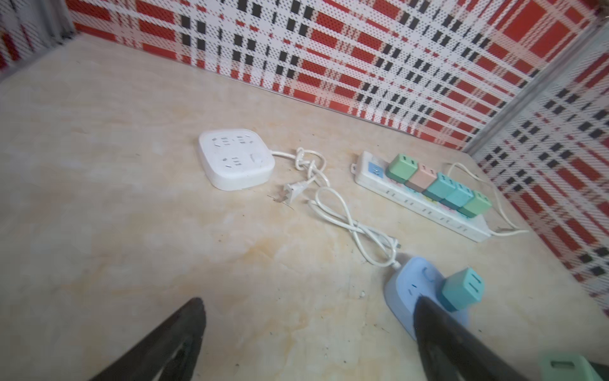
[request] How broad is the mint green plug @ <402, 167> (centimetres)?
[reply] 4.6 cm
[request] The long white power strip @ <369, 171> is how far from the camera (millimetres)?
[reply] 423 mm
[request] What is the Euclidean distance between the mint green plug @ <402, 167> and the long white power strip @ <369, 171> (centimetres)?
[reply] 6.2 cm
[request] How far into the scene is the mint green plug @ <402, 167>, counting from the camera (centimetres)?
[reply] 40.9 cm
